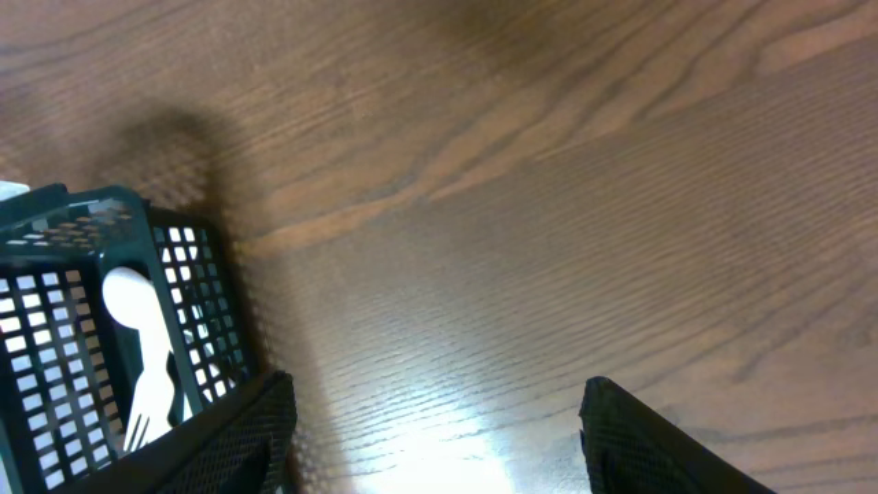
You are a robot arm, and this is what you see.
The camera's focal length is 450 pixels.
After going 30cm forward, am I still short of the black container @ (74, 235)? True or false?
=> false
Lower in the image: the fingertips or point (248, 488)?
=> point (248, 488)
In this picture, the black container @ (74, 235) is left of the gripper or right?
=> left
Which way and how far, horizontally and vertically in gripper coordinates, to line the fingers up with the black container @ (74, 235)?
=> left by 23.1cm, down by 4.0cm
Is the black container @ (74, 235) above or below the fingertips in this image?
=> above
